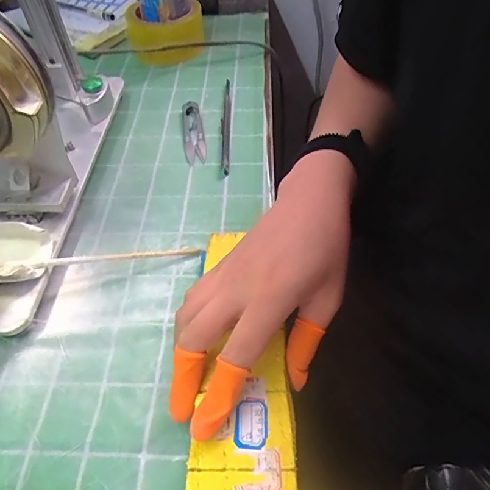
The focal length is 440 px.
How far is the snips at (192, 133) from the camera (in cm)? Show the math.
Edge pixels: (186, 102), (193, 164)
Physical size across the view ≈ 7.0 cm
Size in the image = √((193 - 186)² + (164 - 102)²) = 62 px
Depth = focal length · physical size / size in the image = 440 · 7.0 / 62 = 49.7 cm
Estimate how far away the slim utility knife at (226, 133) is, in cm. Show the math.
Edge pixels: (227, 78), (224, 176)
Physical size across the view ≈ 11.1 cm
Size in the image = √((227 - 224)² + (176 - 78)²) = 98 px
Depth = focal length · physical size / size in the image = 440 · 11.1 / 98 = 49.8 cm
